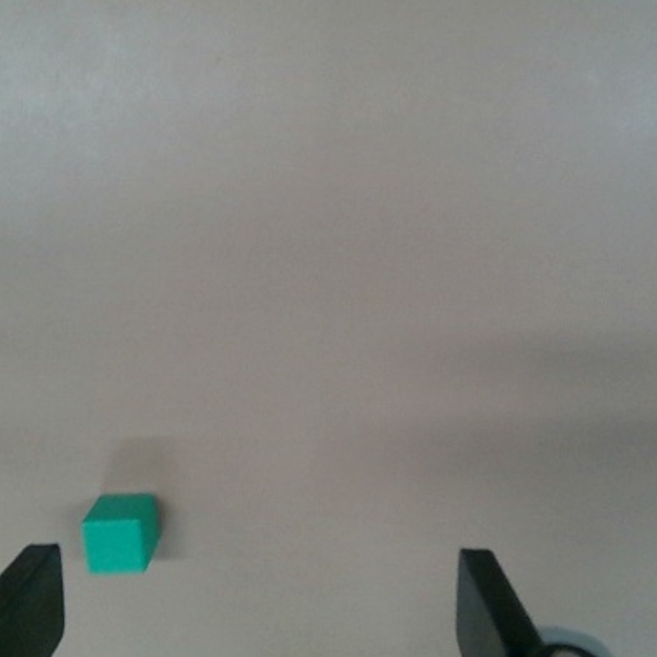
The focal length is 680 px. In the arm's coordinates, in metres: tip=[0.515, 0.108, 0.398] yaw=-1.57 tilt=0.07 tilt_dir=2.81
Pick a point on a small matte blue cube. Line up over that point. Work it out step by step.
Small matte blue cube: at (120, 525)
Where the gripper would land: (304, 304)
Error right in the picture ≈ -0.154 m
Error up in the picture ≈ -0.176 m
Picture right, in the arm's axes = (cos(yaw), sin(yaw)) = (cos(-1.57), sin(-1.57)) = (0.001, -1.000)
Picture up, in the arm's axes = (-sin(yaw), cos(yaw)) = (1.000, 0.001)
Move = error right · picture right + error up · picture up = -0.154 · (0.001, -1.000) + (-0.176) · (1.000, 0.001) = (-0.176, 0.154) m
Goal = tip + move = (0.515, 0.108) + (-0.176, 0.154) = (0.339, 0.262) m
Distance to move = √((-0.176)² + 0.154²) = 0.234 m
Lined up already (within 0.02 m)? 0.234 ≥ 0.02, so no
